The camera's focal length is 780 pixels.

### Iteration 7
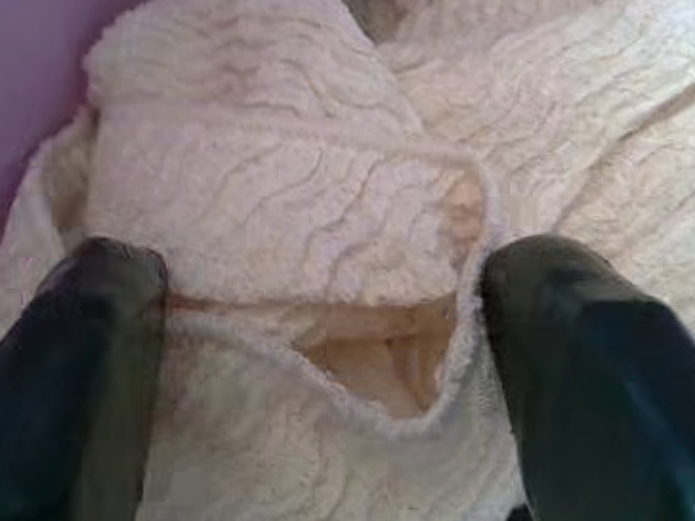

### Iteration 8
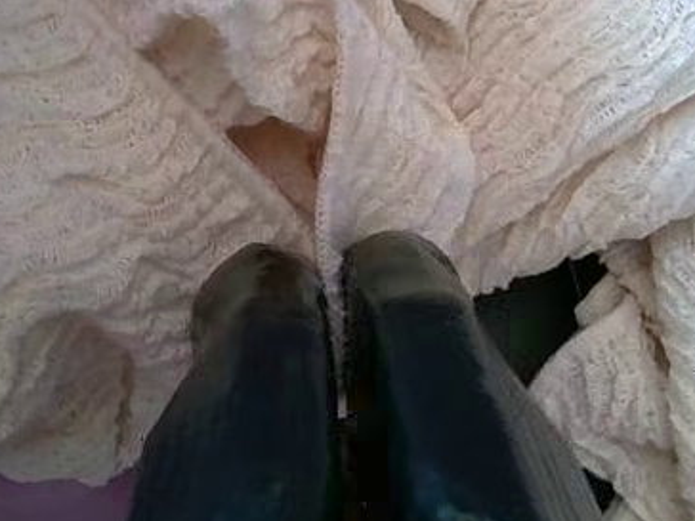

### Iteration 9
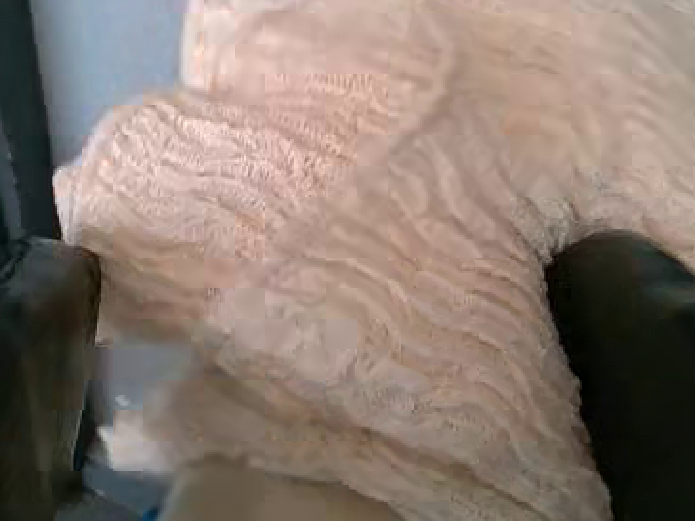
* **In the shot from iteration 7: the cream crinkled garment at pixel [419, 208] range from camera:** 10 centimeters
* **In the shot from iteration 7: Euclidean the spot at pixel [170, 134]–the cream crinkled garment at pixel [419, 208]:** 4 centimeters
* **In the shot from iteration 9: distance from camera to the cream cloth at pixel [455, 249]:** 9 centimeters
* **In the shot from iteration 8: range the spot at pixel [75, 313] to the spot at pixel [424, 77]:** 5 centimeters
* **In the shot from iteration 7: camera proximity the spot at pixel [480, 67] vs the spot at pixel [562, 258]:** The spot at pixel [562, 258]
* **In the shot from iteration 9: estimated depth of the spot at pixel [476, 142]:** 10 centimeters
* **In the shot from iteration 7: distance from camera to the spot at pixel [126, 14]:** 12 centimeters
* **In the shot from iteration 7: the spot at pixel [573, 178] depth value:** 10 centimeters
